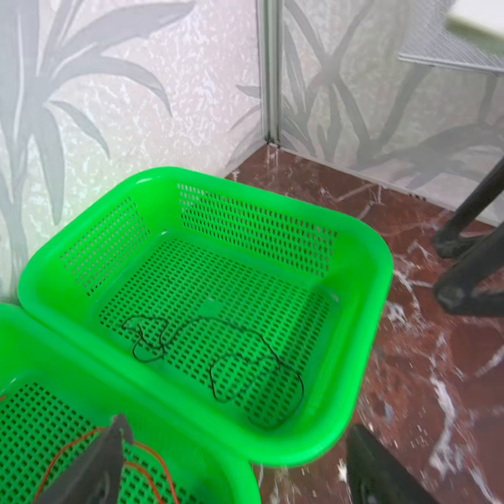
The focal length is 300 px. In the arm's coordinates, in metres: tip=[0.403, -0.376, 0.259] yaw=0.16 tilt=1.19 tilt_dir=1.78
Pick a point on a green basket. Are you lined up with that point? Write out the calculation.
Green basket: at (220, 286)
Going straight down, the gripper lands at: (257, 503)
Offset right in the picture ~ -0.043 m
Offset up in the picture ~ 0.242 m
Picture right, in the arm's axes = (cos(yaw), sin(yaw)) = (cos(0.16), sin(0.16)) = (0.987, 0.159)
Picture up, in the arm's axes = (-sin(yaw), cos(yaw)) = (-0.159, 0.987)
Move = offset right * picture right + offset up * picture up = -0.043 * (0.987, 0.159) + 0.242 * (-0.159, 0.987) = (-0.081, 0.232) m
Goal = tip + move = (0.403, -0.376) + (-0.081, 0.232) = (0.322, -0.144) m
Length of the move = sqrt((-0.081)**2 + 0.232**2) = 0.246 m
Lined up (within 0.02 m)? 0.246 >= 0.02, so no
